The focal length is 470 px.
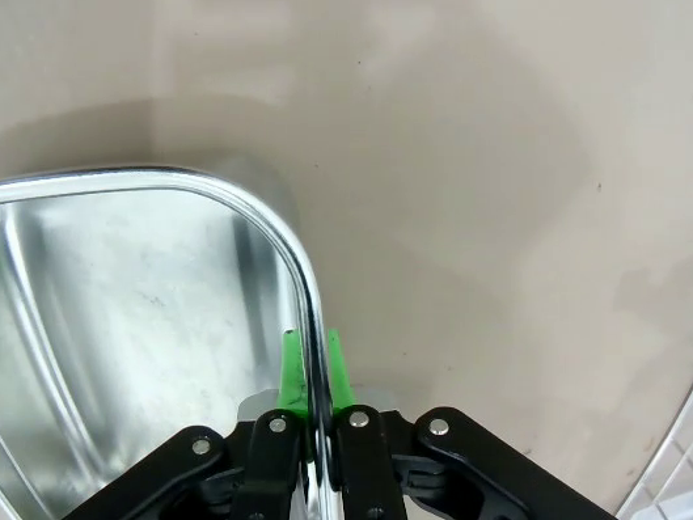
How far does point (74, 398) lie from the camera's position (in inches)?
6.91

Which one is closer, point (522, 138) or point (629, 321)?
point (522, 138)

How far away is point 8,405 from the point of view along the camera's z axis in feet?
0.553

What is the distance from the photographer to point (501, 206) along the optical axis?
146mm

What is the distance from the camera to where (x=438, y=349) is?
169 millimetres

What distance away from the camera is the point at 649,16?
118 millimetres

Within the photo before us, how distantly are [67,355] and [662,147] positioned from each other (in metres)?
0.236

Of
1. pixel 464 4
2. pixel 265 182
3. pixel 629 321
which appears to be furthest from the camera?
pixel 629 321

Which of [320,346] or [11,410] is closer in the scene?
[320,346]

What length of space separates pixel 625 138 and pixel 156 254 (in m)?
0.160

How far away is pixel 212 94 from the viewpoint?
0.421 feet

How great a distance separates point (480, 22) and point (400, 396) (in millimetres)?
134

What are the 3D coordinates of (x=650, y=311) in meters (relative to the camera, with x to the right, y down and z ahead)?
(0.124, 0.021, 0.167)

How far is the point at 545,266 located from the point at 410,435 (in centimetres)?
8.2

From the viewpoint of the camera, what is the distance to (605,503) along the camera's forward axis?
22.5cm

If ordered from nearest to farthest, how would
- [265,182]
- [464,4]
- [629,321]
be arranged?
1. [464,4]
2. [265,182]
3. [629,321]

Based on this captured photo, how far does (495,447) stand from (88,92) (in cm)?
14.8

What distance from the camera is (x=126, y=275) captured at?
152 mm

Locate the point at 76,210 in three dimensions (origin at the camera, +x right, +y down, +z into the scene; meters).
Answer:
(-0.089, -0.017, 0.141)

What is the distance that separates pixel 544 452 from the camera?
0.199 meters

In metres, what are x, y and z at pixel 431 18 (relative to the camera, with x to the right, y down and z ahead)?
(0.024, -0.067, 0.121)

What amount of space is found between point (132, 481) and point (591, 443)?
20.3 cm

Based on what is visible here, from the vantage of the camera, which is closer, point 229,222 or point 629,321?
point 229,222
